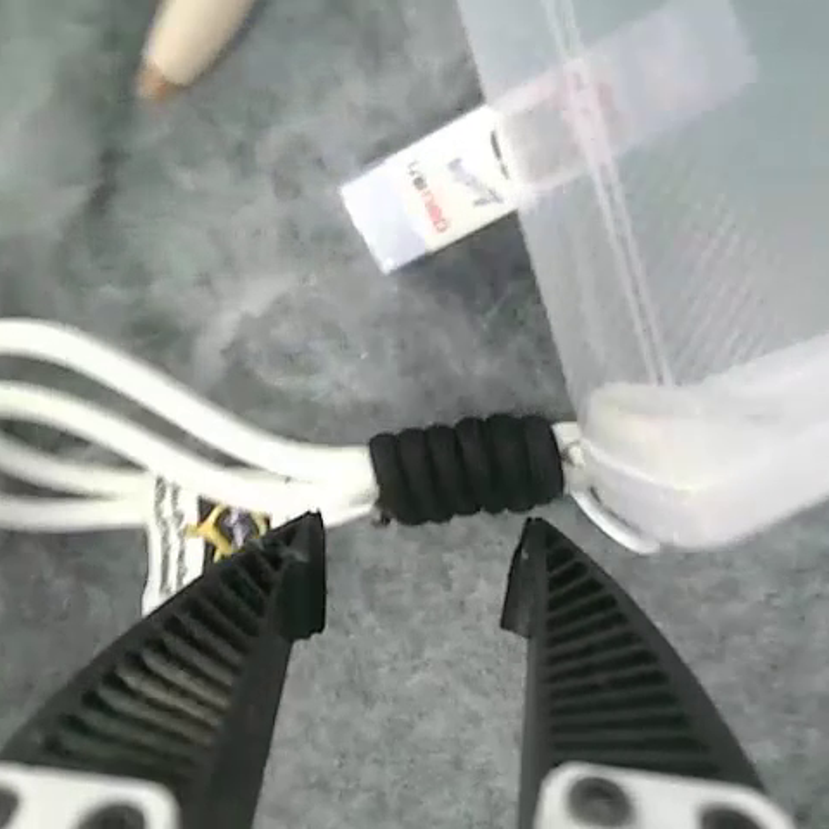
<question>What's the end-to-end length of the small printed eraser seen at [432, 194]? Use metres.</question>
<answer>0.026 metres</answer>
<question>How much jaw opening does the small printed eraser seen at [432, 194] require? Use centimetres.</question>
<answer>1.7 centimetres</answer>
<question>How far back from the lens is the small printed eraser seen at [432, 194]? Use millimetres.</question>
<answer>130 millimetres</answer>
